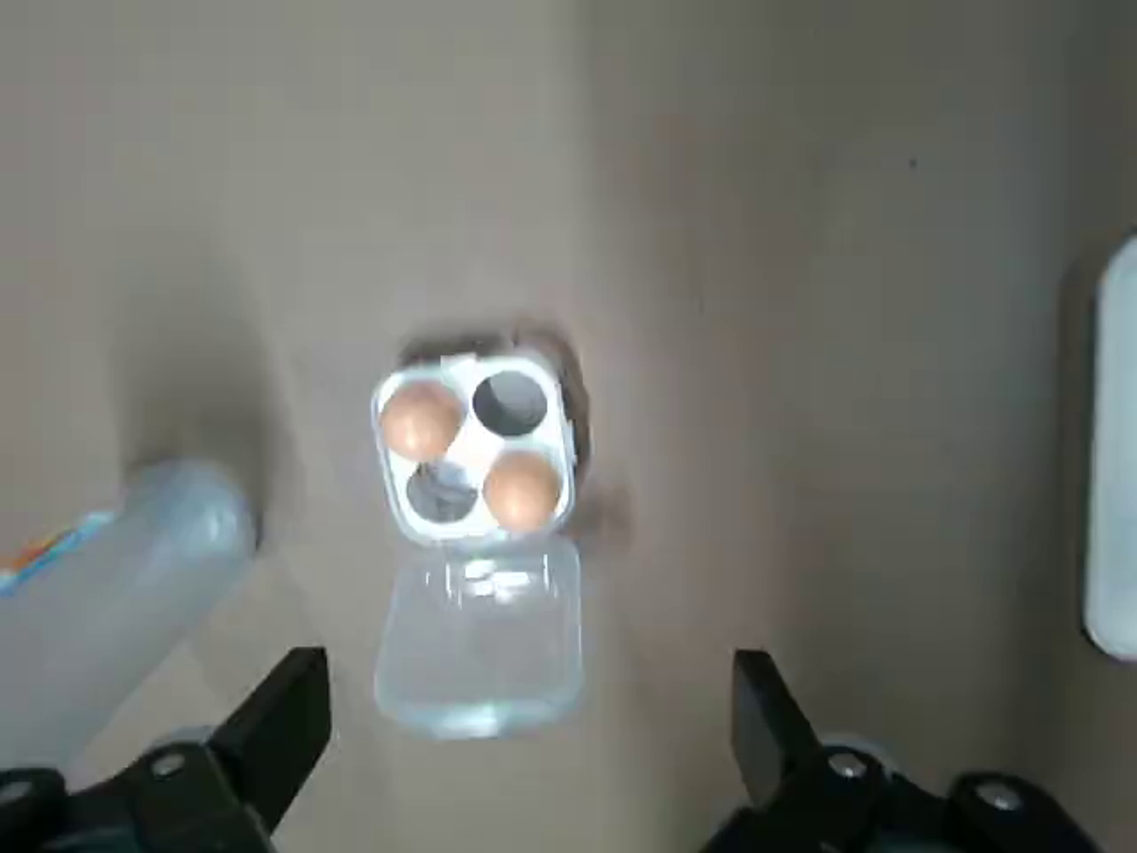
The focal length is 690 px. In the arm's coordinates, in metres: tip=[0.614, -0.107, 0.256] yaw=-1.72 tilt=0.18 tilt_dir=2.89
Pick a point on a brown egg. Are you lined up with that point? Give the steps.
Brown egg: at (523, 480)
Going straight down, the gripper lands at: (572, 389)
Gap right in the picture ~ -0.025 m
Gap up in the picture ~ -0.041 m
Picture right, in the arm's axes = (cos(yaw), sin(yaw)) = (cos(-1.72), sin(-1.72)) = (-0.149, -0.989)
Picture up, in the arm's axes = (-sin(yaw), cos(yaw)) = (0.989, -0.149)
Move = gap right * picture right + gap up * picture up = -0.025 * (-0.149, -0.989) + (-0.041) * (0.989, -0.149) = (-0.037, 0.031) m
New position = tip + move = (0.614, -0.107) + (-0.037, 0.031) = (0.577, -0.076) m
Length of the move = sqrt((-0.037)**2 + 0.031**2) = 0.048 m
Lined up (within 0.02 m)? 0.048 >= 0.02, so no
